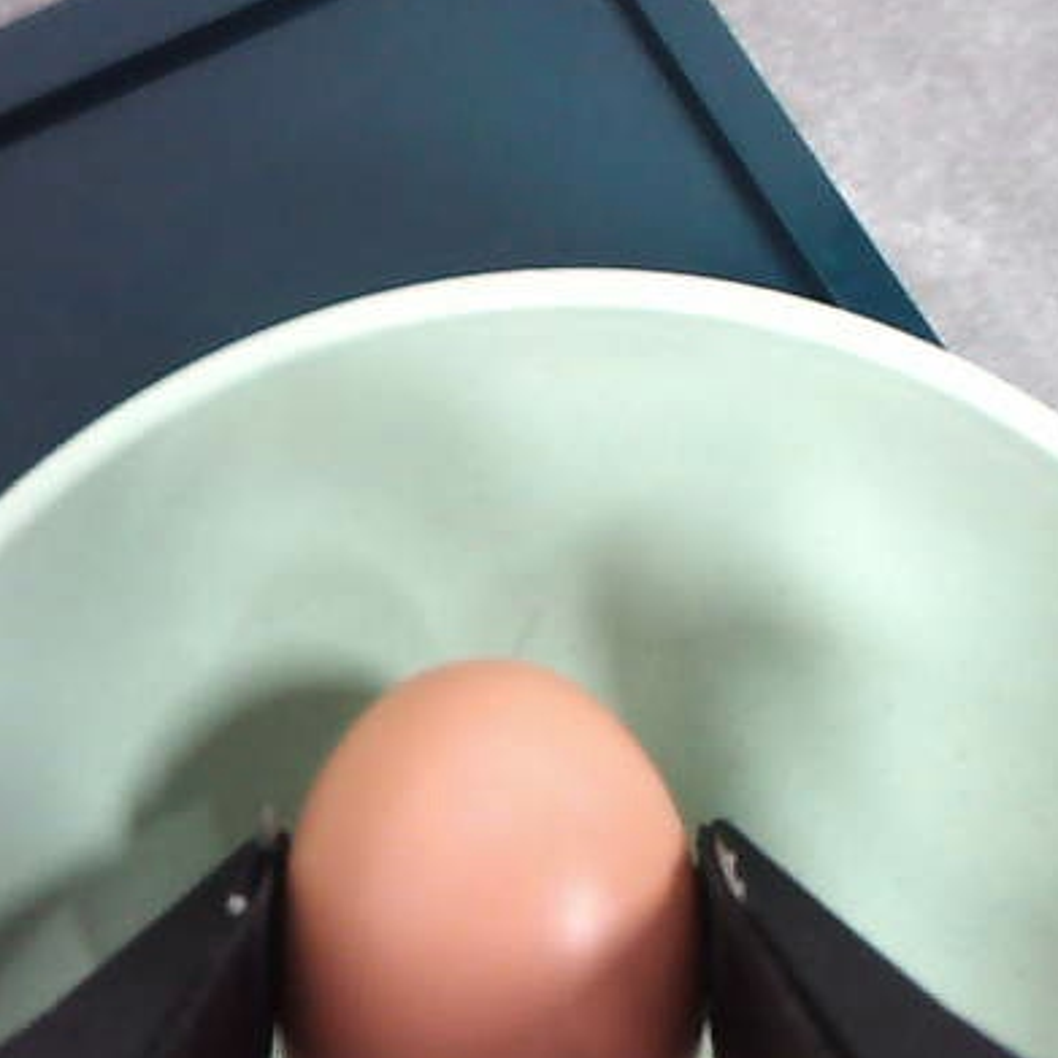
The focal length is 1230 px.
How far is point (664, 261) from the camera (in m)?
0.17
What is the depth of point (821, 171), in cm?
17.4
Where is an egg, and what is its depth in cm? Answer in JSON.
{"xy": [488, 951], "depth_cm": 10.0}
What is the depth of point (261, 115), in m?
0.17
